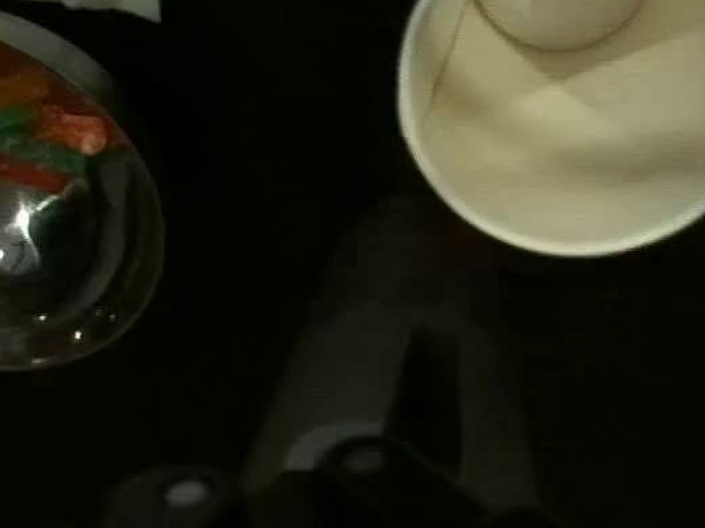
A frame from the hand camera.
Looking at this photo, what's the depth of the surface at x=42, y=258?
It's about 14.1 in away.
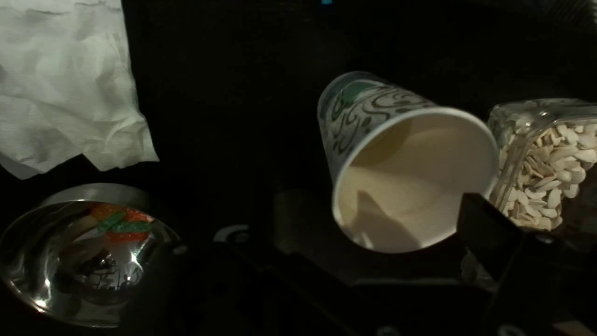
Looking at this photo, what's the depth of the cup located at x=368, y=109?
It's about 6.8 in away.
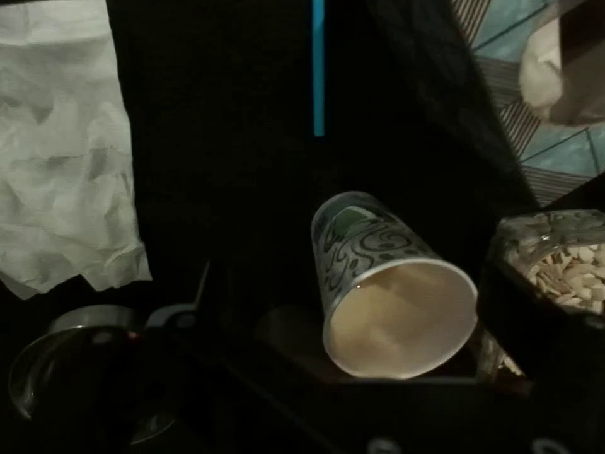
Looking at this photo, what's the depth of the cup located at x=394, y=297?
It's about 11.7 in away.
